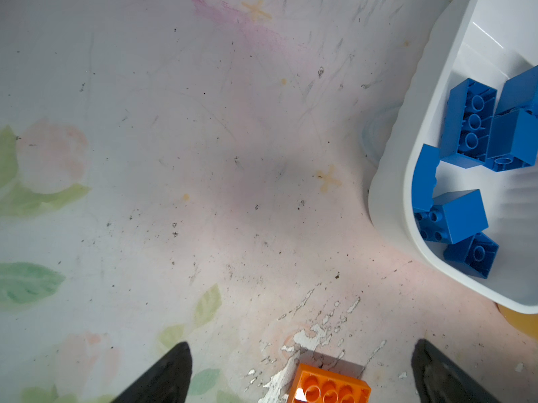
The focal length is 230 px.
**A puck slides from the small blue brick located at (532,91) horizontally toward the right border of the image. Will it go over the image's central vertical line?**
no

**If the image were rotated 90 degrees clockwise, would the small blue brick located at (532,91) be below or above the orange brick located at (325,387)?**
below

